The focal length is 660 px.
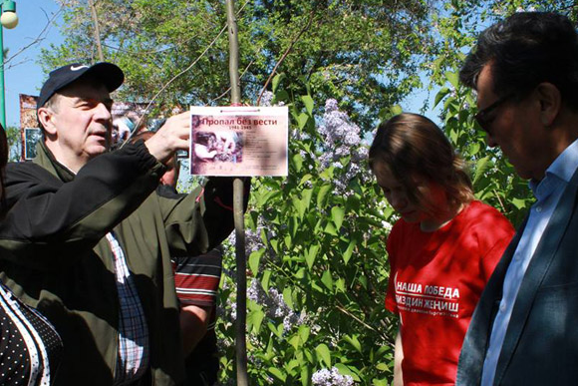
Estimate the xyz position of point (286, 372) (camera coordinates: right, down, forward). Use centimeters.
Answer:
(-1, 73, 268)

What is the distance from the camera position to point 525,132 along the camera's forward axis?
147 centimetres

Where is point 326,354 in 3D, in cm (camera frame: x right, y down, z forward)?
(14, 62, 253)

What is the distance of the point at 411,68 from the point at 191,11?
6024mm

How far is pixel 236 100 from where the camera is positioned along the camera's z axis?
2206 millimetres

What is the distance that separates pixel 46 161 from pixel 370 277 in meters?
1.44

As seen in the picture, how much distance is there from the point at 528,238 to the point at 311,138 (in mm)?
1373

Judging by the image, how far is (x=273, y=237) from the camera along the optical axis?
9.40 ft

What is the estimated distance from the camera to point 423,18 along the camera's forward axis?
1601 centimetres

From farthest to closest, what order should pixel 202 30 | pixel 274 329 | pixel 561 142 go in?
pixel 202 30 > pixel 274 329 > pixel 561 142

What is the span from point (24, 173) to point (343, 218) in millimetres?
1195

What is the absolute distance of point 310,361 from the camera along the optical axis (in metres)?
2.59

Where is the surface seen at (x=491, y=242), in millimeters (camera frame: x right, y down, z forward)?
(595, 146, 1957)

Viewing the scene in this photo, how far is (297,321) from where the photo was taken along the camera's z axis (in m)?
2.92

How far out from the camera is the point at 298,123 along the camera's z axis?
8.74ft

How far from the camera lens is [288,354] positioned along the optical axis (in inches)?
106

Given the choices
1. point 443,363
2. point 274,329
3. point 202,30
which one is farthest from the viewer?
point 202,30

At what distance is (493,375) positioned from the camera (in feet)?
4.88

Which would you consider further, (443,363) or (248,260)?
(248,260)

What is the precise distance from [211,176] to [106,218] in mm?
369

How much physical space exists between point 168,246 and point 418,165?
935mm

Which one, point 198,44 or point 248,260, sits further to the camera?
point 198,44
